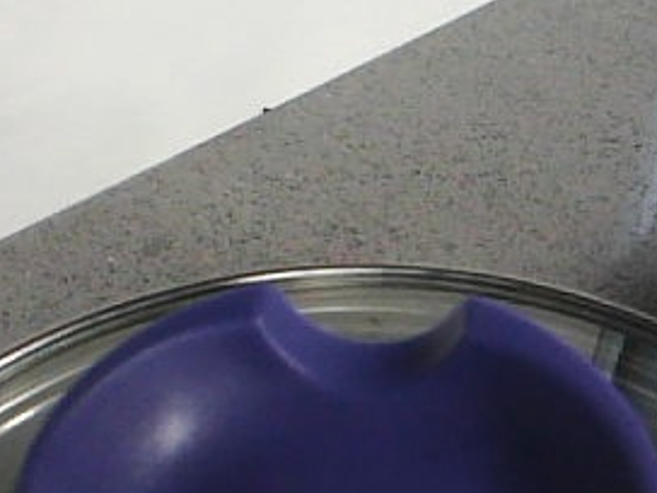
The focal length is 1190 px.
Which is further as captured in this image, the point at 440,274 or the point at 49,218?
the point at 49,218

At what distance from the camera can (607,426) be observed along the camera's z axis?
0.344ft

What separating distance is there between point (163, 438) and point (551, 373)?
0.118 feet

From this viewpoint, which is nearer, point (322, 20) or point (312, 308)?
point (312, 308)

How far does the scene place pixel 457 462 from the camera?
0.353ft

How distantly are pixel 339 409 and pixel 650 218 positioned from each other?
38.1cm

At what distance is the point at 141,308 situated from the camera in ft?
0.63

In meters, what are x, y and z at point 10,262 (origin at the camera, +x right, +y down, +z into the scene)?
(-0.114, 0.006, 0.428)

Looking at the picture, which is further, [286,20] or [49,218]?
[286,20]

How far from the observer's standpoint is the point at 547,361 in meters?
0.11

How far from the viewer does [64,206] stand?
453 millimetres

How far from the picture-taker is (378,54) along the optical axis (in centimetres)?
55.5

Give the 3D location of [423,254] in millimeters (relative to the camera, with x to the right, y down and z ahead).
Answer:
(36, 3, 445)

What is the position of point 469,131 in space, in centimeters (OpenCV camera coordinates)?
(6.0, -4.9, 50.8)

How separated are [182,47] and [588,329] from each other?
0.984ft

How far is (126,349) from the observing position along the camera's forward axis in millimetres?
111

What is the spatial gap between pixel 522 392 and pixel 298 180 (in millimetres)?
370

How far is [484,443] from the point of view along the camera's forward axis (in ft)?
0.35

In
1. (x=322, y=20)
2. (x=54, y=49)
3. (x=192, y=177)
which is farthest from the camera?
(x=322, y=20)

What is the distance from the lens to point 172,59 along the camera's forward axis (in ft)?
1.50

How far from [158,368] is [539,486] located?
0.04 metres

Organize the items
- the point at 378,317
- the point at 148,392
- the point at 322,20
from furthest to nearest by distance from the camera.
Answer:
the point at 322,20, the point at 378,317, the point at 148,392
